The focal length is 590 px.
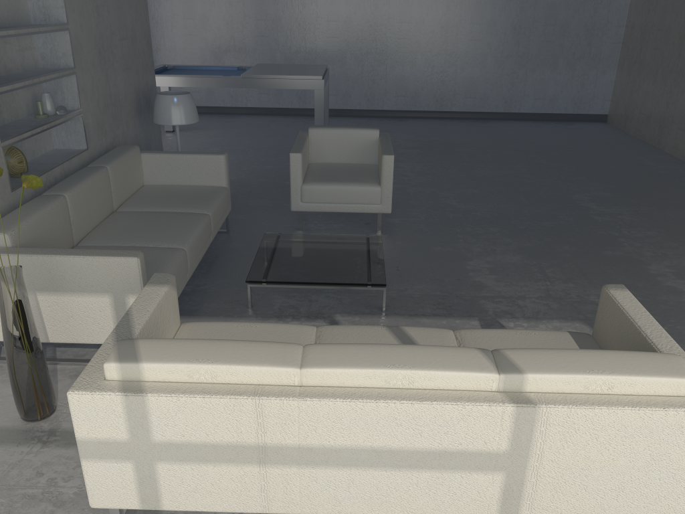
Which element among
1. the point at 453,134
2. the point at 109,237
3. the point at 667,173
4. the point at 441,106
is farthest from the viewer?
the point at 441,106

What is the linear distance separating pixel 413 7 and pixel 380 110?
1.44 meters

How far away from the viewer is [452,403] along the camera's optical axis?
165 centimetres

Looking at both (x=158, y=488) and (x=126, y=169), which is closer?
(x=158, y=488)

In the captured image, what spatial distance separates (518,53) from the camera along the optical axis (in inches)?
329

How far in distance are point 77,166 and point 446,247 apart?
2.50 metres

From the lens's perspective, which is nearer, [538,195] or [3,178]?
[3,178]

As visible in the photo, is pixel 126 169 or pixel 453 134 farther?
pixel 453 134

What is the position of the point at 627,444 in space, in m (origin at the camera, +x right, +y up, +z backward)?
(0.81, -0.53, -1.69)

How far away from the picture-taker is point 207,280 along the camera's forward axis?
367 centimetres

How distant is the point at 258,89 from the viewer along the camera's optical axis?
8.64 meters

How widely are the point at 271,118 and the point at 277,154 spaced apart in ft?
7.02

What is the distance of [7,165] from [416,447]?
2662 millimetres

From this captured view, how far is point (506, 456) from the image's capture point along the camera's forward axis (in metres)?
1.72

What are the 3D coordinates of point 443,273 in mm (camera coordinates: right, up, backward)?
(653, -106, -3822)

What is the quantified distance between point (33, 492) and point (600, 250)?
12.2 feet

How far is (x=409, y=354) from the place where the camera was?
5.74 ft

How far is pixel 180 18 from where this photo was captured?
828 cm

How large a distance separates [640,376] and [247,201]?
3892mm

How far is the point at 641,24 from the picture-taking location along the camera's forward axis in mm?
7696

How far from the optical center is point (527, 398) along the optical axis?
167cm

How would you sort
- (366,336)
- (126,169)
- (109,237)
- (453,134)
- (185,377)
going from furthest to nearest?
(453,134) > (126,169) > (109,237) > (366,336) > (185,377)

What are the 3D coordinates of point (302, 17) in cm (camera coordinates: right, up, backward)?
(-56, 332, -824)
